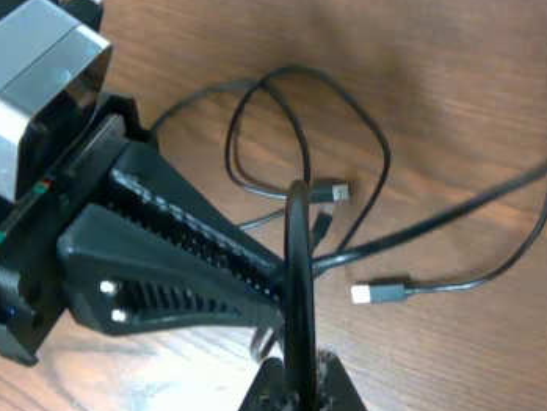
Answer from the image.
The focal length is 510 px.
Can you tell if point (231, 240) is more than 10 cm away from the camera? Yes
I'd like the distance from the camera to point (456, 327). 36.9 cm
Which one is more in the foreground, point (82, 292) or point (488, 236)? Point (82, 292)
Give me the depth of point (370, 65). 41.9 cm
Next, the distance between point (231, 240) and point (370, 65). 28.2 cm
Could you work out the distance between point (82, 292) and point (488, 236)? 29.9 cm
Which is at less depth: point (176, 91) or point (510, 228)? Point (510, 228)
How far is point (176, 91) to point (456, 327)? 30.5 cm
